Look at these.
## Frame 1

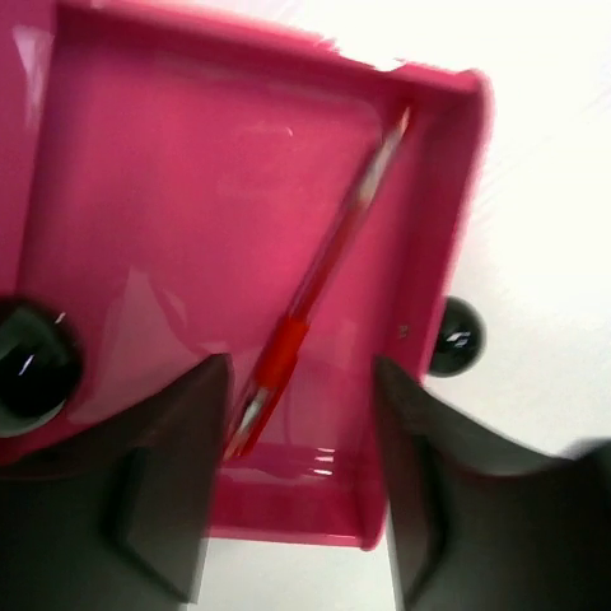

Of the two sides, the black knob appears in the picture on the left.
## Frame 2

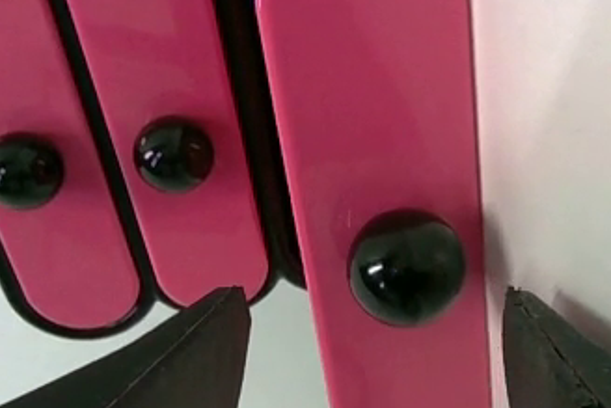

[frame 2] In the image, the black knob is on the right.
